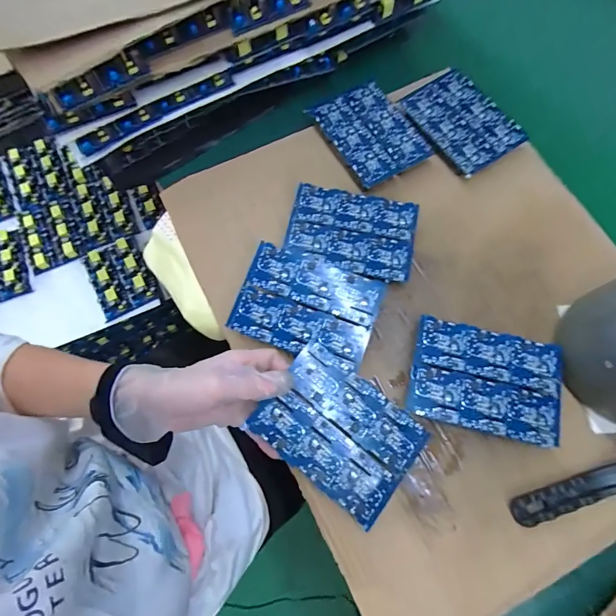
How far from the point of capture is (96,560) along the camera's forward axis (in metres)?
0.274

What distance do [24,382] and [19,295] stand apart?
38.2 cm

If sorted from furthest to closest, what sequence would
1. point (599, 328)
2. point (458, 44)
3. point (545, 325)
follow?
1. point (458, 44)
2. point (545, 325)
3. point (599, 328)

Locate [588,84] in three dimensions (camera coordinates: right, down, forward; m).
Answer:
(0.513, -0.409, 0.678)

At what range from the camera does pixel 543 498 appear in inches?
12.62

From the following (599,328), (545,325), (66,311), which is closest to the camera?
(599,328)

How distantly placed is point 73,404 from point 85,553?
13.8 cm

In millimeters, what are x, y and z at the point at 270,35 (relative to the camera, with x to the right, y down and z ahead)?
(-43, -310, 423)

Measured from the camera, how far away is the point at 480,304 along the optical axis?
0.398 meters

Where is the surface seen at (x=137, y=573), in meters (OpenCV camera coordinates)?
(-0.135, 0.210, 0.294)

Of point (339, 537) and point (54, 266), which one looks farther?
point (54, 266)

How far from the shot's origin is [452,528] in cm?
32.0

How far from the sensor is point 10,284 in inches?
24.97

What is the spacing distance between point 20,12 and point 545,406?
0.633m

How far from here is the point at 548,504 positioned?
319 mm

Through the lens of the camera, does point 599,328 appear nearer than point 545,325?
Yes

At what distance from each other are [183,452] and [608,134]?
98.9 cm

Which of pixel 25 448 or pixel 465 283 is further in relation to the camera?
pixel 465 283

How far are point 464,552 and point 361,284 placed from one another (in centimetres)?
24.8

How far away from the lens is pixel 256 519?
0.466 metres

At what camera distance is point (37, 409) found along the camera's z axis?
1.147 ft

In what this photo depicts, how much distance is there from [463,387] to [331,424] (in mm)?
128

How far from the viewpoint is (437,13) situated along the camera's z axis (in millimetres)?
513
